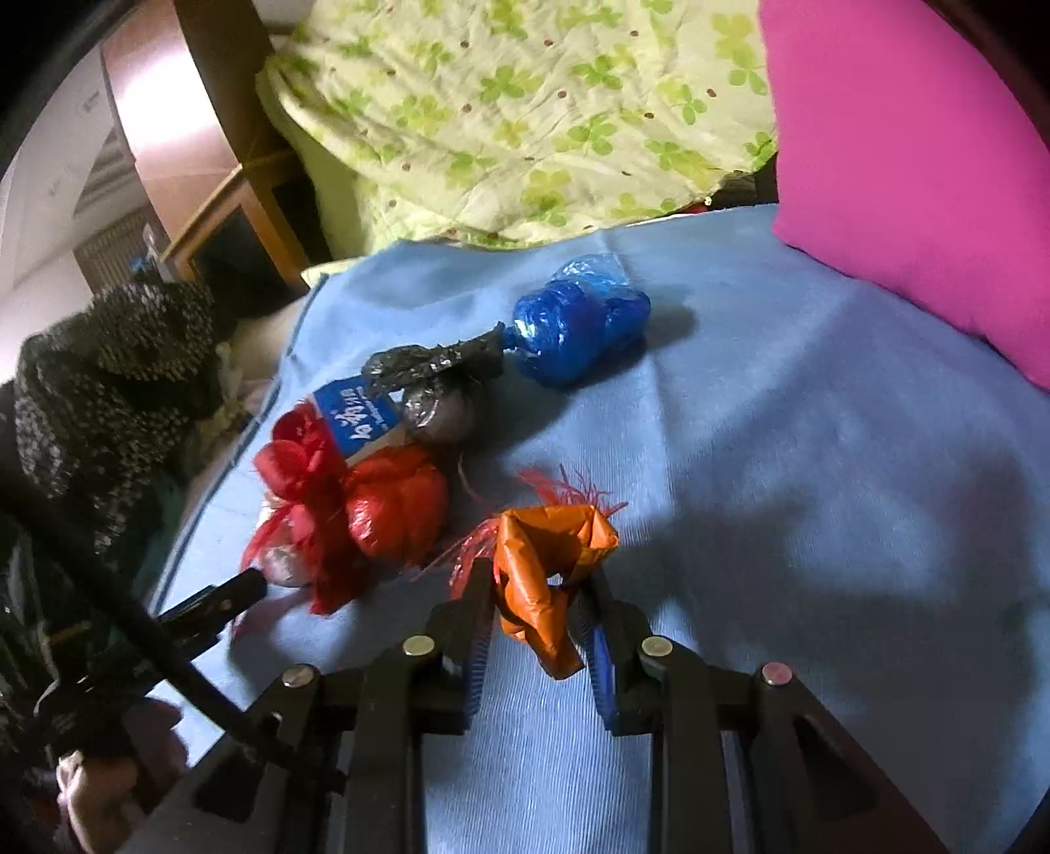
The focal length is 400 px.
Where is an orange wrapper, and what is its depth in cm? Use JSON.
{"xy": [563, 540], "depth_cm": 9.8}
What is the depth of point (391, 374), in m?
0.239
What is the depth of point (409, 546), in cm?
19.6
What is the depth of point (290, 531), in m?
0.206
